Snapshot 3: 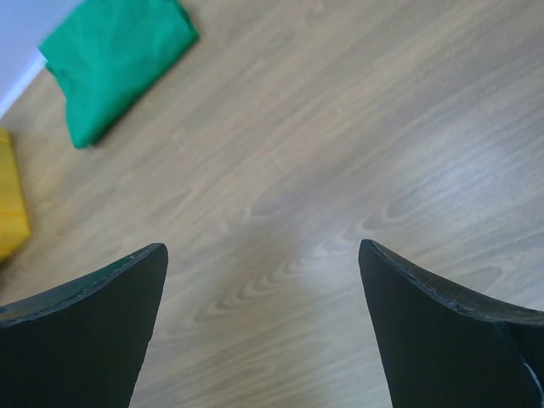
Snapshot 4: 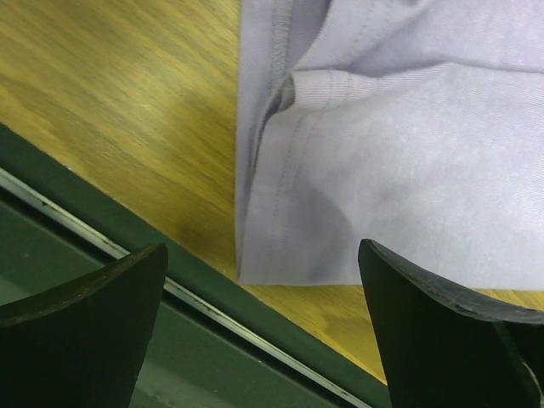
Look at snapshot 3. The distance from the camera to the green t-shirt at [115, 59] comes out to 0.426 metres.
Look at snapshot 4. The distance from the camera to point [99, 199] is 0.155 metres.
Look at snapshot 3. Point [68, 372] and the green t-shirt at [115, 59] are 0.443 metres apart.
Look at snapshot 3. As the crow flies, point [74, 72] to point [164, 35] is 0.182 metres.
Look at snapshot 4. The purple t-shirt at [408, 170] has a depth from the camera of 0.152 metres.
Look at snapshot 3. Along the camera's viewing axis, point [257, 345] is 0.329 metres out.
